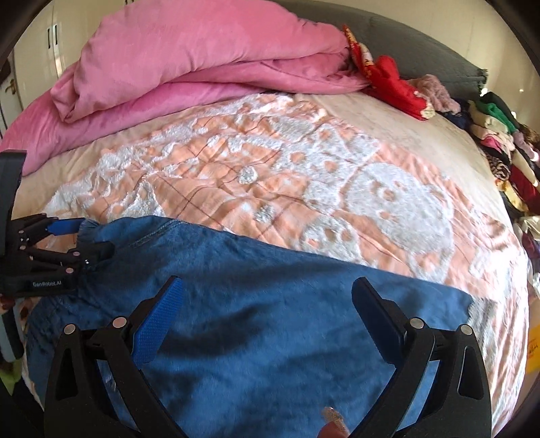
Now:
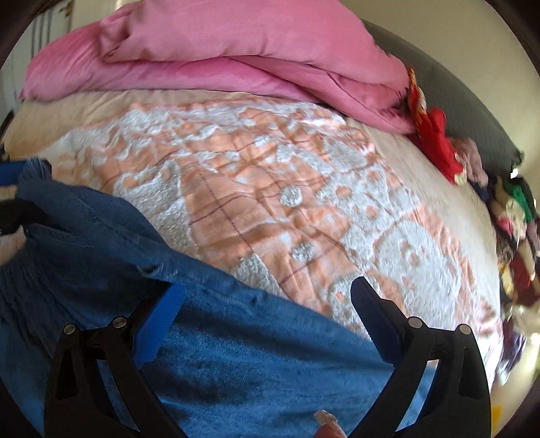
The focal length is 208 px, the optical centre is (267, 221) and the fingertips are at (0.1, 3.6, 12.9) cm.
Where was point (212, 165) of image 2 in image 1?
[176, 174]
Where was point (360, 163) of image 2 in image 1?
[308, 129]
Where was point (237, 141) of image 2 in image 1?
[193, 149]
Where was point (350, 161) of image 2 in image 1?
[299, 130]
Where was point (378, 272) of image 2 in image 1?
[346, 212]
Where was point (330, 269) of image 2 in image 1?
[295, 221]
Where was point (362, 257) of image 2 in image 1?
[325, 204]
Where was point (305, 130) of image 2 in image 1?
[251, 118]
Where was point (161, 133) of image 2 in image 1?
[132, 164]
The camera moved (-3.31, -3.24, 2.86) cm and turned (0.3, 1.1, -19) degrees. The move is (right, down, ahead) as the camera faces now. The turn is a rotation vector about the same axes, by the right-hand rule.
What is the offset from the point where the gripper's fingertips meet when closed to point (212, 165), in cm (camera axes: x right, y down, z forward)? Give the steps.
In image 1: (176, 174)
Lens distortion: too large to triangulate
Depth ≈ 19.6 cm
Right of the camera ≈ -5.6 cm
Down from the camera ≈ -5.6 cm
Offset = (right, down, depth) - fingertips = (-5.6, -5.6, 19.6) - (0.1, 3.6, 12.9) = (-5.7, -9.2, 6.7) cm
Would the fingertips close on that exact spot? no
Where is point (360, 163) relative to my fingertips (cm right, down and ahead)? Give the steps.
In image 1: (308, 129)
Lens distortion: too large to triangulate
Depth ≈ 28.7 cm
Right of the camera ≈ 14.2 cm
Down from the camera ≈ -8.9 cm
Offset = (right, down, depth) - fingertips = (14.2, -8.9, 28.7) - (0.1, 3.6, 12.9) = (14.1, -12.5, 15.8) cm
Would the fingertips close on that exact spot? no
